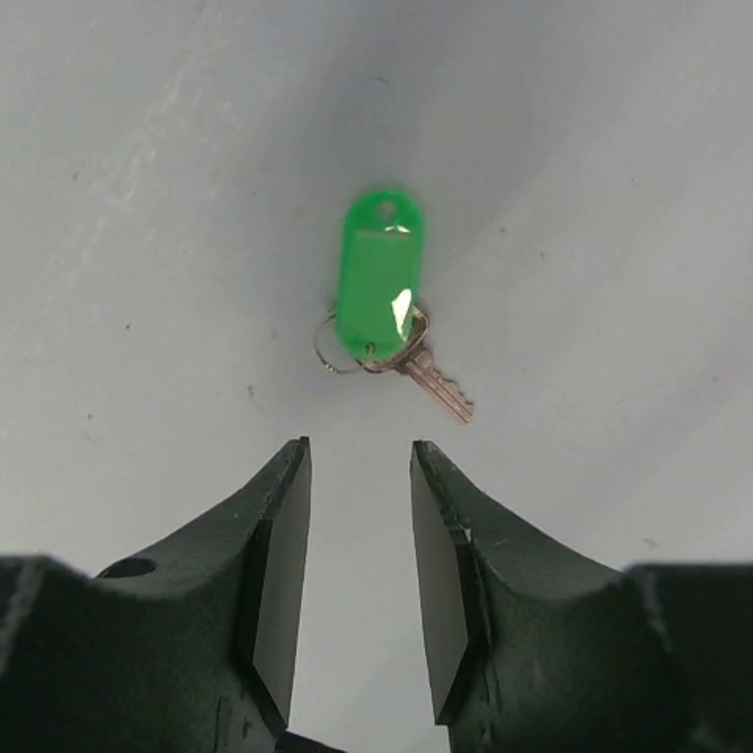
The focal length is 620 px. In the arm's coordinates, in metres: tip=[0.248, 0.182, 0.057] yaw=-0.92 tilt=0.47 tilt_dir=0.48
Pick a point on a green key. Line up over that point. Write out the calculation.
Green key: pixel (383, 226)
Where the gripper would land: (349, 375)
Error right in the image ~ 0.009 m
Error up in the image ~ 0.046 m
Image right, in the arm's axes = (cos(yaw), sin(yaw)) = (cos(-0.92), sin(-0.92)) = (0.606, -0.796)
Image up, in the arm's axes = (-sin(yaw), cos(yaw)) = (0.796, 0.606)
Move = error right * image right + error up * image up = 0.009 * (0.606, -0.796) + 0.046 * (0.796, 0.606) = (0.042, 0.021) m
New position = tip + move = (0.248, 0.182) + (0.042, 0.021) = (0.290, 0.203) m
Distance to move = sqrt(0.042**2 + 0.021**2) = 0.047 m
Lined up to begin with (within 0.02 m)? 0.047 >= 0.02, so no
